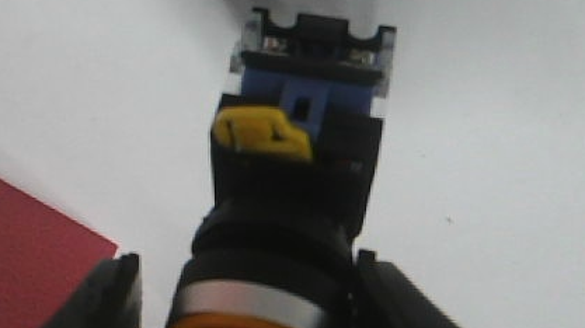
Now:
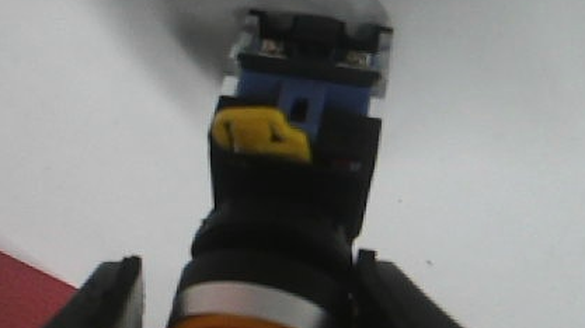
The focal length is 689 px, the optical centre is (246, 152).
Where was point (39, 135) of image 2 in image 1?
[88, 85]
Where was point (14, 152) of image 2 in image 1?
[64, 102]
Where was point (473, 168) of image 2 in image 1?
[494, 124]
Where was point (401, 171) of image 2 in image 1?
[426, 126]
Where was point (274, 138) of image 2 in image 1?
moved
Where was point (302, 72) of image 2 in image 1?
moved
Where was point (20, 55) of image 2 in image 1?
[76, 6]
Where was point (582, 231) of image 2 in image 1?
out of view
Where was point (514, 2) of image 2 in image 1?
out of view
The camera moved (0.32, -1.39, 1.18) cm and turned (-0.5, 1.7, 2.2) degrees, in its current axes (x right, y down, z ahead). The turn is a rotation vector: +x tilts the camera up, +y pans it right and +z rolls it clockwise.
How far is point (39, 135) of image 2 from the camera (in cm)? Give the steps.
In image 1: (88, 85)
Lens distortion: small
With the camera's turn undone = (88, 85) rotated by (0.5, -1.7, -2.2) degrees = (64, 85)
Disparity in y = 85 − 135 = -50 px
Pixels from centre = 85 − 152 = -67 px
Depth = (focal length × move down − pixels from centre × move ahead) ÷ disparity = (689 × (-1.39) − (-67) × 1.18) ÷ (-50) = (-957.71 − (-79.06)) ÷ (-50) = -878.65 ÷ (-50) = 17.6 cm
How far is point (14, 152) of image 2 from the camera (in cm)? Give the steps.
In image 1: (64, 102)
Lens distortion: small
With the camera's turn undone = (64, 102) rotated by (0.5, -1.7, -2.2) degrees = (40, 103)
Disparity in y = 103 − 152 = -49 px
Pixels from centre = 103 − 152 = -49 px
Depth = (focal length × move down − pixels from centre × move ahead) ÷ disparity = (689 × (-1.39) − (-49) × 1.18) ÷ (-49) = (-957.71 − (-57.82)) ÷ (-49) = -899.89 ÷ (-49) = 18.4 cm
